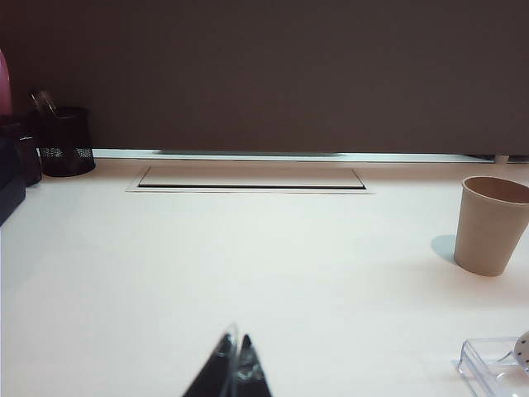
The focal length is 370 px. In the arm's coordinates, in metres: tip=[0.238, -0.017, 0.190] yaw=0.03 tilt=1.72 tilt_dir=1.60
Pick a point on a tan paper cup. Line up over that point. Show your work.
Tan paper cup: at (494, 203)
Where the gripper would land: below the picture
Gap right in the picture ≈ 0.224 m
Gap up in the picture ≈ 0.270 m
Picture right, in the arm's axes = (cos(yaw), sin(yaw)) = (cos(0.03), sin(0.03)) = (1.000, 0.030)
Picture up, in the arm's axes = (-sin(yaw), cos(yaw)) = (-0.030, 1.000)
Move = gap right × picture right + gap up × picture up = 0.224 × (1.000, 0.030) + 0.270 × (-0.030, 1.000) = (0.216, 0.277) m
New position = tip + move = (0.238, -0.017) + (0.216, 0.277) = (0.454, 0.260) m
Distance to move = √(0.216² + 0.277²) = 0.351 m
Lined up before the move (within 0.02 m)? 0.351 ≥ 0.02, so no
